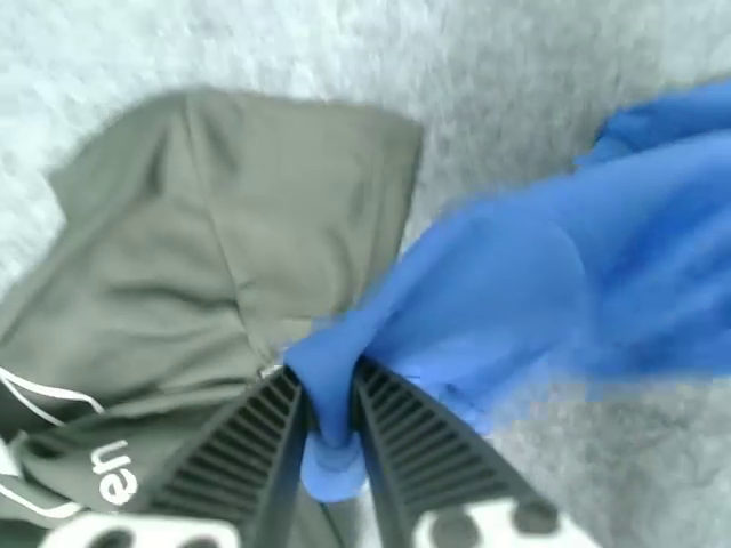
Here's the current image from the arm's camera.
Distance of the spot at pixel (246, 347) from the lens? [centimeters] about 22.9 centimeters
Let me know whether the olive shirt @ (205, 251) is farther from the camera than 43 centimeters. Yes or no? no
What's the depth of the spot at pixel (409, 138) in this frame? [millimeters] about 209 millimeters
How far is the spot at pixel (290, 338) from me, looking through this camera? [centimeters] about 23.0 centimeters
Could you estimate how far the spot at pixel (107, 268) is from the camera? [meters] about 0.217 meters
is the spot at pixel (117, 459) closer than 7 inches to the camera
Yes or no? no
